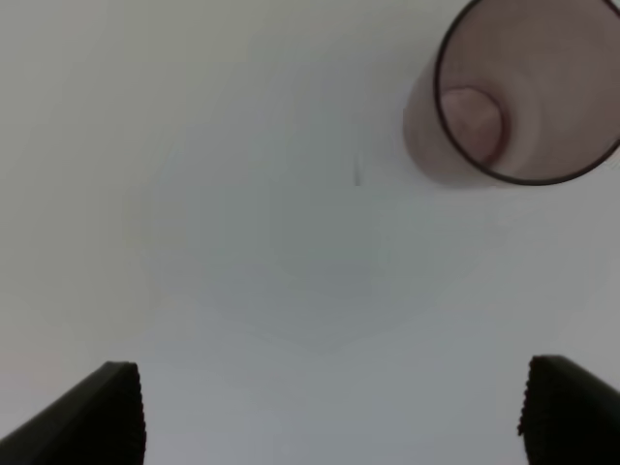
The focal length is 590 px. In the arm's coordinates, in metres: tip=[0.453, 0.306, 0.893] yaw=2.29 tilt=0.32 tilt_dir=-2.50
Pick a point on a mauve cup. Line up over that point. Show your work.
Mauve cup: at (515, 101)
Spot straight below the gripper: (311, 269)
Offset right in the image ≈ 0.096 m
Offset up in the image ≈ 0.079 m
Image right, in the arm's axes = (cos(yaw), sin(yaw)) = (cos(2.29), sin(2.29)) = (-0.659, 0.752)
Image up, in the arm's axes = (-sin(yaw), cos(yaw)) = (-0.752, -0.659)
Move = offset right * image right + offset up * image up = 0.096 * (-0.659, 0.752) + 0.079 * (-0.752, -0.659) = (-0.123, 0.020) m
Target = tip + move = (0.453, 0.306) + (-0.123, 0.020) = (0.330, 0.326) m
Distance to move = sqrt((-0.123)^2 + 0.020^2) = 0.125 m
Already lined up (within 0.02 m)? 0.125 >= 0.02, so no
